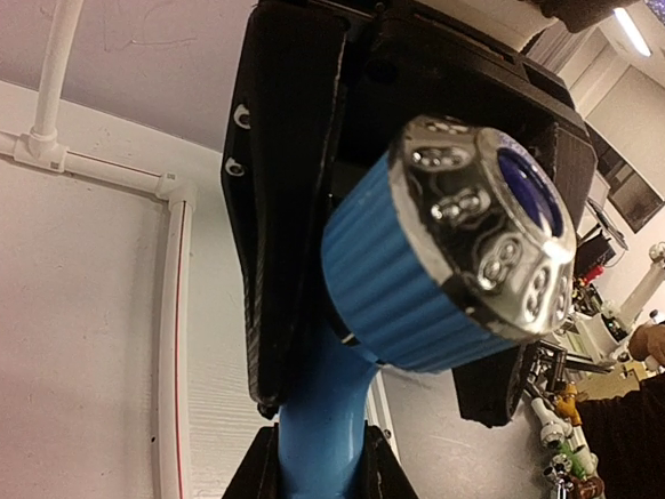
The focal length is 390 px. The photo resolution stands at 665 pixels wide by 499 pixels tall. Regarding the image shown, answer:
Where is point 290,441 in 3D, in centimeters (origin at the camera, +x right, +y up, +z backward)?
(-0.9, -4.2, -7.8)

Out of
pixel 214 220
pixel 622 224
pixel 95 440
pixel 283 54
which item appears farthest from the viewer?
pixel 622 224

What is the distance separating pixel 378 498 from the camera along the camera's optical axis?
2.49 inches

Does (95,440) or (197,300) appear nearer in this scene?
(95,440)

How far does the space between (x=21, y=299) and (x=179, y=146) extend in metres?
0.337

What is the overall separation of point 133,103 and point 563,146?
599 mm

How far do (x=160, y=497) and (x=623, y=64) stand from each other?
6.249 meters

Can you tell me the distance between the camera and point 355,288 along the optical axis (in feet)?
0.210

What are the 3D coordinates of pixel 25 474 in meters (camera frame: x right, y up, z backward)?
(-0.224, -0.168, -0.190)

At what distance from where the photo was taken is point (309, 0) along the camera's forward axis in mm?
87

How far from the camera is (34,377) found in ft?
0.792

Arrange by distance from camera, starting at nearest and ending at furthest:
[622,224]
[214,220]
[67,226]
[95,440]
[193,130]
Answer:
[95,440]
[67,226]
[214,220]
[193,130]
[622,224]

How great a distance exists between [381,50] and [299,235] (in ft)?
0.156

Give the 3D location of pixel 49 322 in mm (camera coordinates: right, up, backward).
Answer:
(-250, -66, -278)

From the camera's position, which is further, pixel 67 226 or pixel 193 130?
pixel 193 130

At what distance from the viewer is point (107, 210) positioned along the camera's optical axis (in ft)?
1.289

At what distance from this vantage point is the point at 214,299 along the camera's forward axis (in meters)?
0.402

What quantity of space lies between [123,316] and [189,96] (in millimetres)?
364

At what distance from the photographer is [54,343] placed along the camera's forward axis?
270mm

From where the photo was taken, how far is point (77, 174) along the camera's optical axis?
0.393 meters

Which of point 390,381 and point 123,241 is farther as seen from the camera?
point 390,381

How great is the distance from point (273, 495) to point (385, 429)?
0.368 metres

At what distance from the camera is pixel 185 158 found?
52.9 cm
